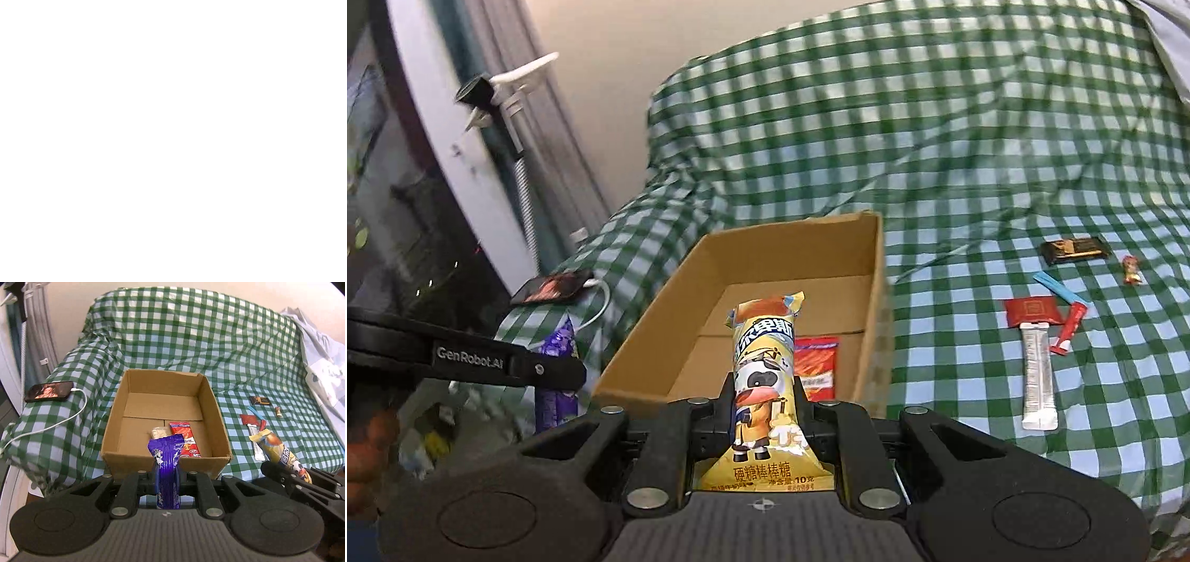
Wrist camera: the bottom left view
Could you check if the checked cloth at <193, 335> is closer to the camera than 30 cm?
1. No
2. Yes
Answer: 1
How far from the pale pack at <158, 431> is the spot at <55, 436>?
1. 27.5 cm
2. 53.3 cm
Answer: 1
What's the distance from my viewpoint to the phone at <49, 391>?
1. 35.8 cm
2. 70.6 cm
Answer: 1
